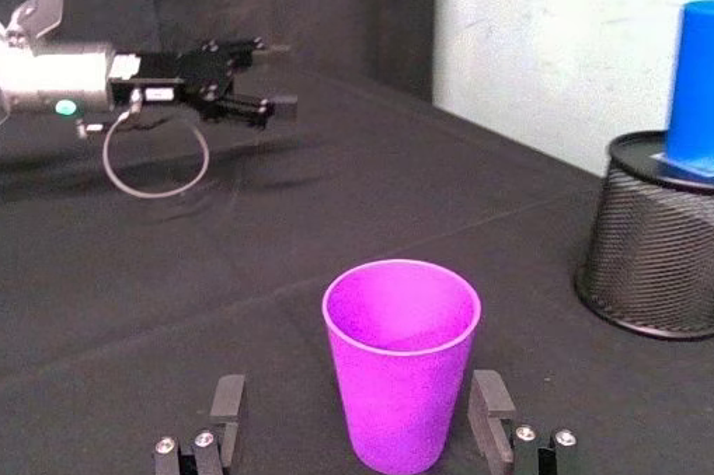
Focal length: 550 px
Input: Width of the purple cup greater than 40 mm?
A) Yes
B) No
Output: A) Yes
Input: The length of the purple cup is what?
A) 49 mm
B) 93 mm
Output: B) 93 mm
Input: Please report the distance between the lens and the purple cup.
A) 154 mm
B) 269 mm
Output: B) 269 mm
